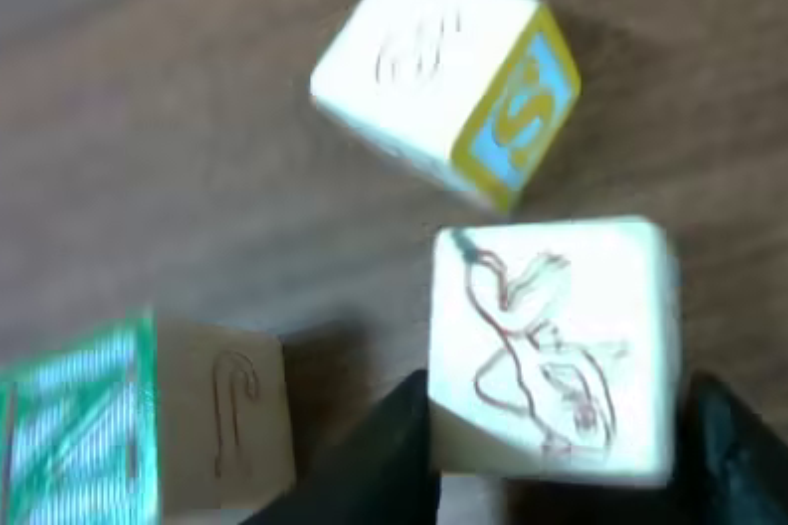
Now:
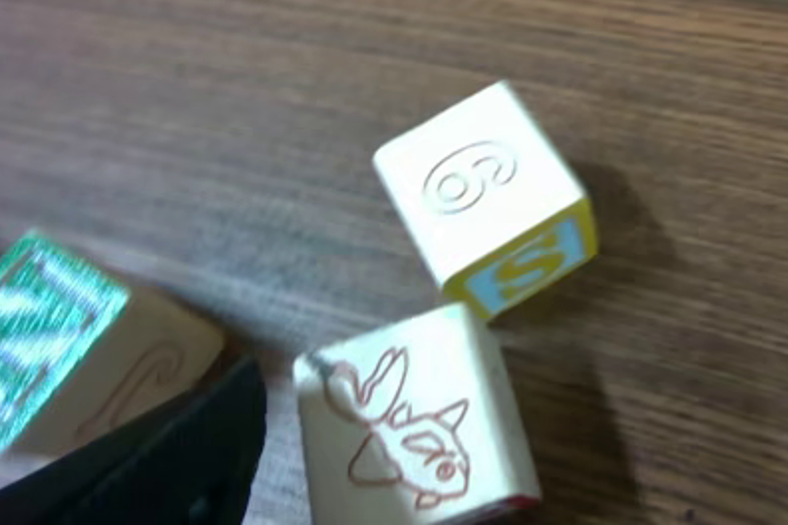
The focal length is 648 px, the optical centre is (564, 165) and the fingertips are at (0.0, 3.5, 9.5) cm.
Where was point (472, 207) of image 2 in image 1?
[438, 69]
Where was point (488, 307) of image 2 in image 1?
[506, 183]
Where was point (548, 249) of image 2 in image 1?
[533, 87]
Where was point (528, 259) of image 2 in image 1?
[519, 106]
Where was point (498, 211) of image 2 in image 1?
[466, 59]
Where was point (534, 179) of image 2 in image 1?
[482, 10]
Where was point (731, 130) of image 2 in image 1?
out of view
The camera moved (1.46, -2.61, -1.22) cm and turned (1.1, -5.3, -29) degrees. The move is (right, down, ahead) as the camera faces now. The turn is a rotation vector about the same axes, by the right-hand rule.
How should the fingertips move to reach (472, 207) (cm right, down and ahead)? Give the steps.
Match in image 1: (438, 69)
Lens distortion: small
Without the rotation = (438, 69) rotated by (-1.1, 5.3, 29) degrees = (555, 48)
Parallax in y = 48 − 207 = -159 px
Pixels from centre = 48 − 165 = -117 px
Depth = (focal length × move down − pixels from centre × move ahead) / parallax = (648 × (-2.61) − (-117) × (-1.22)) / (-159) = (-1691.28 − 142.74) / (-159) = -1834.02 / (-159) = 11.5 cm
Right of the camera = (x − centre x) × depth / focal length = (472 − 564) × 11.5 / 648 = -1.6 cm
Down from the camera = (y − centre y) × depth / focal length = (207 − 165) × 11.5 / 648 = 0.7 cm
Offset = (right, down, depth) − fingertips = (-1.6, 0.7, 11.5) − (0.0, 3.5, 9.5) = (-1.6, -2.8, 2.0) cm
Is that point where the fingertips would close? no
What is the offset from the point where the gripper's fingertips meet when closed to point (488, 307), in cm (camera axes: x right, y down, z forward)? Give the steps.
Match in image 1: (506, 183)
Lens distortion: small
Without the rotation = (506, 183) rotated by (-1.1, 5.3, 29) degrees = (559, 179)
Parallax in y = 179 − 307 = -128 px
Pixels from centre = 179 − 165 = 14 px
Depth = (focal length × move down − pixels from centre × move ahead) / parallax = (648 × (-2.61) − 14 × (-1.22)) / (-128) = (-1691.28 − (-17.08)) / (-128) = -1674.2 / (-128) = 13.1 cm
Right of the camera = (x − centre x) × depth / focal length = (488 − 564) × 13.1 / 648 = -1.5 cm
Down from the camera = (y − centre y) × depth / focal length = (307 − 165) × 13.1 / 648 = 2.9 cm
Offset = (right, down, depth) − fingertips = (-1.5, 2.9, 13.1) − (0.0, 3.5, 9.5) = (-1.5, -0.6, 3.6) cm
Is that point where the fingertips would close? no
